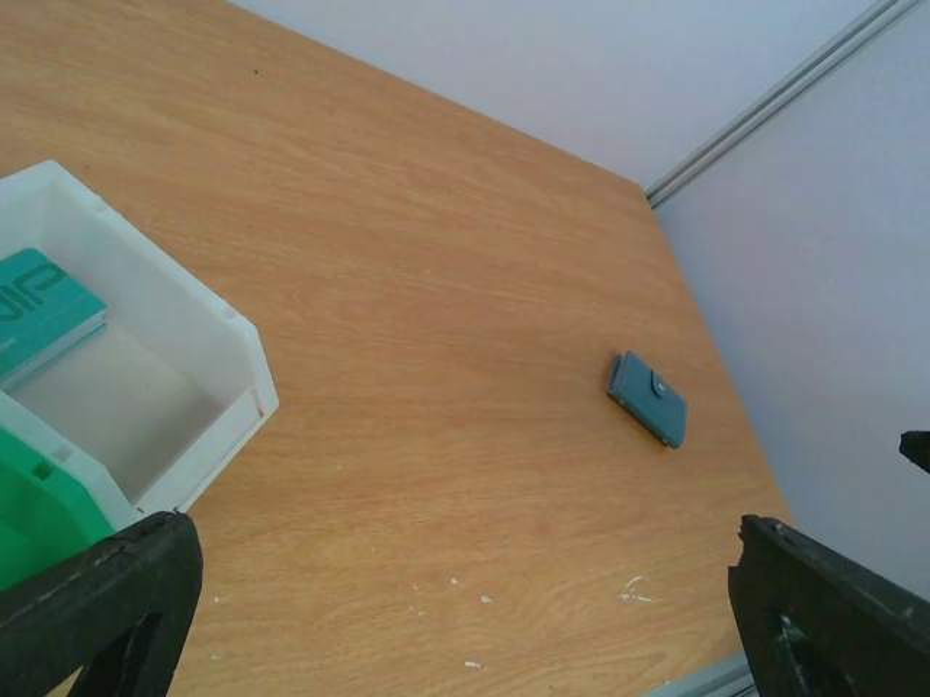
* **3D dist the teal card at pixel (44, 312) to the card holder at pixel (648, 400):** 56.4 cm
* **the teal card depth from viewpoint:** 31.4 cm
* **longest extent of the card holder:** 11.9 cm
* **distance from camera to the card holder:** 64.8 cm
